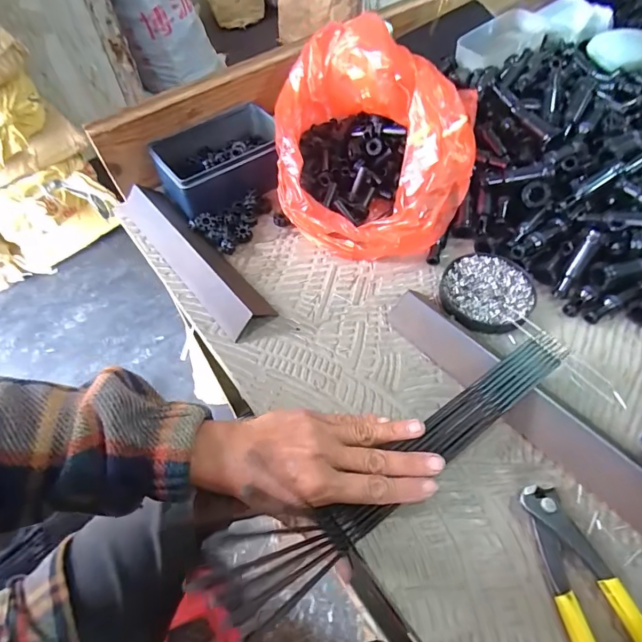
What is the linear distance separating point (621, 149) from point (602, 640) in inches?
16.90

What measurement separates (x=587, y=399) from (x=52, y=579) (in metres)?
0.544

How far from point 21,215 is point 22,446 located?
145.9 centimetres

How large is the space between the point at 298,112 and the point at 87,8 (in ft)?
6.334

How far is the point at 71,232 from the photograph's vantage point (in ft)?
5.012

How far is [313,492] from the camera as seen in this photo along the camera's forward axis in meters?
0.292

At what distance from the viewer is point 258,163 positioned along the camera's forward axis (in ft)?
1.540

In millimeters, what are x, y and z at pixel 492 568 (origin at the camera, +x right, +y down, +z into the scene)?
(112, 162, 296)

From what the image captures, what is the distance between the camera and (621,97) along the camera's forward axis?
525mm

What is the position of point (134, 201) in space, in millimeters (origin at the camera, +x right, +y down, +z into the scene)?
(-222, -143, 493)

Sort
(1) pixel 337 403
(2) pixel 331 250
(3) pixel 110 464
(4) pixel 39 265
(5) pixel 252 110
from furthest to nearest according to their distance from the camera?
(4) pixel 39 265 > (5) pixel 252 110 > (2) pixel 331 250 > (1) pixel 337 403 > (3) pixel 110 464

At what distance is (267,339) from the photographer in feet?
1.303

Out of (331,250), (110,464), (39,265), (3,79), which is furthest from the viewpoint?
(39,265)

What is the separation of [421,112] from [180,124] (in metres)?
0.273

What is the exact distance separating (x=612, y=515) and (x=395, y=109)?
408mm

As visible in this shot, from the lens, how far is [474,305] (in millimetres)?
407

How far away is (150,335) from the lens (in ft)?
4.528

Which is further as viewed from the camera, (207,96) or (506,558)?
(207,96)

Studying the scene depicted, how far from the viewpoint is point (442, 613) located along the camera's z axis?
0.282 metres

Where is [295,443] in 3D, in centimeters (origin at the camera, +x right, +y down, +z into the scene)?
(-1.8, 8.6, 30.6)

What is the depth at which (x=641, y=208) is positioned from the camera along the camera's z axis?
0.404 m

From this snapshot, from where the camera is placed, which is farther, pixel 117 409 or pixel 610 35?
pixel 610 35

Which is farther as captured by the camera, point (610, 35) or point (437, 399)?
point (610, 35)
